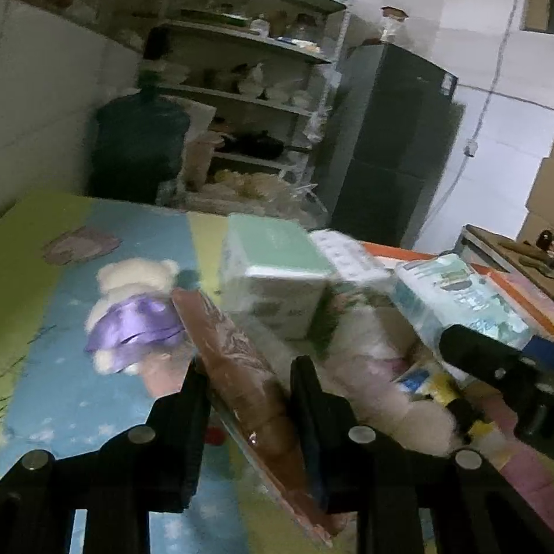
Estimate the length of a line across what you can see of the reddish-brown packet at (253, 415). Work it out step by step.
True size ≈ 2.0 cm
Edge pixels: (228, 430), (285, 397)
Size in the image = √((285 − 228)² + (430 − 397)²) = 66 px
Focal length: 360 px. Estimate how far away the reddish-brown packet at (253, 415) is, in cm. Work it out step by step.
Distance = focal length × true size ÷ size in the image = 360 × 2.0 ÷ 66 = 10.9 cm
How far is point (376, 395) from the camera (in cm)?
19.4
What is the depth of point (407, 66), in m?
1.578
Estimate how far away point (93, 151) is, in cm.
86.5
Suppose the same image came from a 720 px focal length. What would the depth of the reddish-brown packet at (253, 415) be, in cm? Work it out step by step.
Distance = focal length × true size ÷ size in the image = 720 × 2.0 ÷ 66 = 21.8 cm
